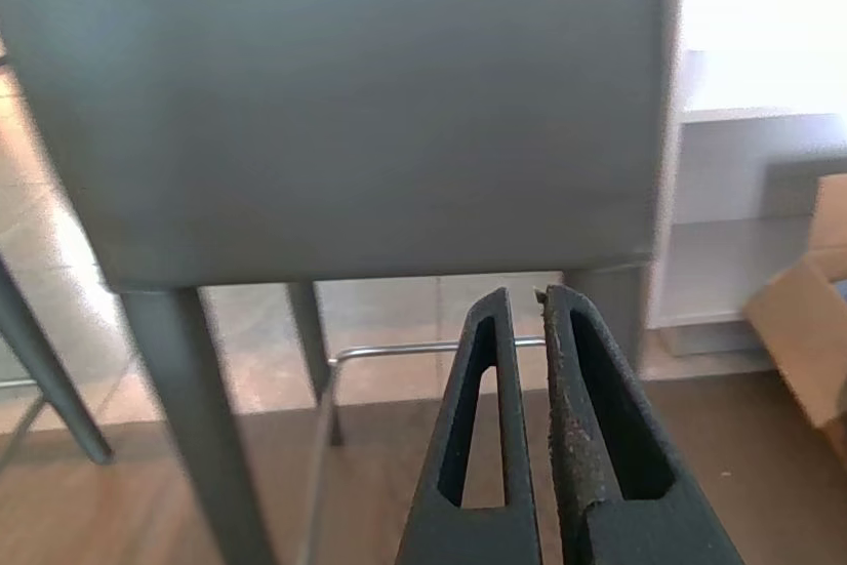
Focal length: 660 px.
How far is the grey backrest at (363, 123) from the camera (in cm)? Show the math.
True size ≈ 35.1 cm
Edges: (37, 123), (662, 123)
Apparent size = 662 - 37 = 625 px
Depth = focal length · true size / apparent size = 660 · 35.1 / 625 = 37.1 cm
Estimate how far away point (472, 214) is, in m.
0.401
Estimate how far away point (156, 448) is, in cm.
106.4
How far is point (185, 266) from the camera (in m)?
0.417
